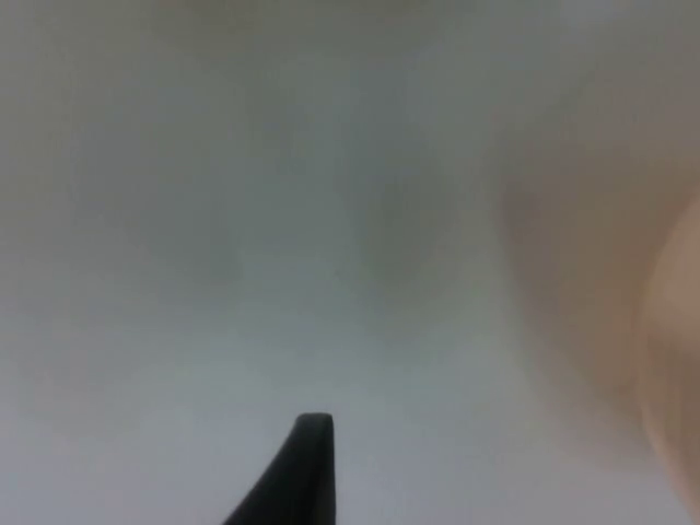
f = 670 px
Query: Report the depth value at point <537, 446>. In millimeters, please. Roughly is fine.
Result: Maybe 196 mm.
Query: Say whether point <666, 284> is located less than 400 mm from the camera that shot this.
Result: yes
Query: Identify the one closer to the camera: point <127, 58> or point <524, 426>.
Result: It looks like point <127, 58> is nearer.
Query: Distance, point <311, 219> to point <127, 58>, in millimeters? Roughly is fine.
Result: I get 55 mm.
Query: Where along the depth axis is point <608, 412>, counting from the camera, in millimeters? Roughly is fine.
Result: 200 mm.
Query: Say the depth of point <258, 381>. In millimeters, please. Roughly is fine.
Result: About 173 mm.
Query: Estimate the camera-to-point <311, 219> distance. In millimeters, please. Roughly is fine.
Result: I'd estimate 168 mm.
